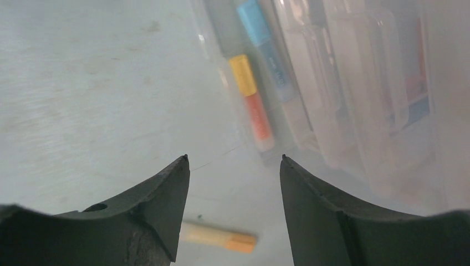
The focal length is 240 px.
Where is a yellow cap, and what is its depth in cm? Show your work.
Pixel: (239, 62)
Edges: (237, 56), (251, 94)
Span in pixels = sqrt((251 - 237)^2 + (94 - 56)^2) = 40 px
Real span ≈ 4.6 cm
Depth = focal length * real span / span in pixels = 240 * 4.6 / 40 = 27.6 cm
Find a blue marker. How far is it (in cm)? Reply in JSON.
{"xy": [250, 13], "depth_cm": 24.9}
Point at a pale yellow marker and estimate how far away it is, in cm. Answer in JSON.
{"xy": [194, 234], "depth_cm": 31.5}
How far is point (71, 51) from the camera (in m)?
0.236
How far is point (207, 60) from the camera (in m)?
0.274
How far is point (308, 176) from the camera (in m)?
0.108
